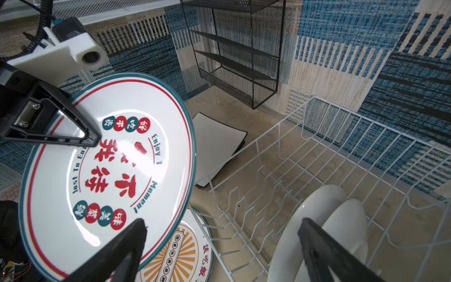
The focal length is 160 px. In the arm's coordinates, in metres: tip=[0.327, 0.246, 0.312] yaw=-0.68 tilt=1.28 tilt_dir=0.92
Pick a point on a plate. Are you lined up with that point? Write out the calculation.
Plate: at (88, 189)
Where the gripper would land if lowered vertically: below the picture
Error right in the picture ~ -0.154 m
Error up in the picture ~ 0.060 m
Picture right, in the arm's axes = (cos(yaw), sin(yaw)) = (cos(-0.68), sin(-0.68)) = (0.778, -0.629)
Picture up, in the arm's axes = (-sin(yaw), cos(yaw)) = (0.629, 0.778)
Move = error right * picture right + error up * picture up = -0.154 * (0.778, -0.629) + 0.060 * (0.629, 0.778) = (-0.082, 0.144) m
Goal = tip + move = (0.327, 0.246) + (-0.082, 0.144) = (0.245, 0.390) m
Distance to move = sqrt((-0.082)**2 + 0.144**2) = 0.166 m
Lined up (within 0.02 m)? 0.166 >= 0.02, so no
